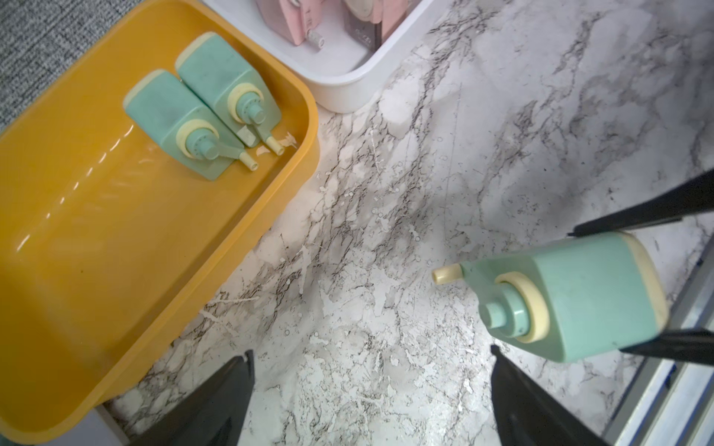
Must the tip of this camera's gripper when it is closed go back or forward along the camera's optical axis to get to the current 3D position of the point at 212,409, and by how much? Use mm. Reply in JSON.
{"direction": "back", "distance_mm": 23}

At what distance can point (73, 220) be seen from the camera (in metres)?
0.281

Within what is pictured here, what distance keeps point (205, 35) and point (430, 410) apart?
38.4cm

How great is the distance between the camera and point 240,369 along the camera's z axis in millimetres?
87

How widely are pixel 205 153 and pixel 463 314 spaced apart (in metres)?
0.280

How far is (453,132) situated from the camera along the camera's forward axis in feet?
0.919

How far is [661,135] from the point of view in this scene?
269 millimetres

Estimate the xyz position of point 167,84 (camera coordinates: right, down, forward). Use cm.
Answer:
(-16.8, -11.4, 21.2)

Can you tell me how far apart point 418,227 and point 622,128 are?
0.812ft

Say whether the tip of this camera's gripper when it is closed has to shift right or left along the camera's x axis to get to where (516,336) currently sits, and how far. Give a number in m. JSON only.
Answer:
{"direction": "right", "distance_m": 0.071}

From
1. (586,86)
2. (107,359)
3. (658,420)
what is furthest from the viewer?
(586,86)

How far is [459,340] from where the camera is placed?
0.796 feet

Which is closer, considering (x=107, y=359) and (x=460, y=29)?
(x=107, y=359)

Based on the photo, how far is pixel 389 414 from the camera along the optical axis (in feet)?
0.769

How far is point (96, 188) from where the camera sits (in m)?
0.286

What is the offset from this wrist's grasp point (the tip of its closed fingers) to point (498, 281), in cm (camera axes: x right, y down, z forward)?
(6.7, -2.5, 3.1)

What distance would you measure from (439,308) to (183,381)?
264 millimetres

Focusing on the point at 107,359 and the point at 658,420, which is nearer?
the point at 658,420

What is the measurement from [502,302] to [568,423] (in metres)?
0.058

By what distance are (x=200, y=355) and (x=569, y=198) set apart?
1.337 ft

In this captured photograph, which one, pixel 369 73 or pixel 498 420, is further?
pixel 369 73

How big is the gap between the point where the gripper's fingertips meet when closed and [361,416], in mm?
182

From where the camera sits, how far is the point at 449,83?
29.0 cm

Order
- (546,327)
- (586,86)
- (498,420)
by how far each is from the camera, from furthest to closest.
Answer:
(586,86)
(546,327)
(498,420)

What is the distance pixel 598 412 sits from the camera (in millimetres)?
227

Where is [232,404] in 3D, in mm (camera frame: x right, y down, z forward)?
(-44, 56, 83)

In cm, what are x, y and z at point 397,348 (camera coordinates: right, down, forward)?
(3.1, 11.1, 24.4)
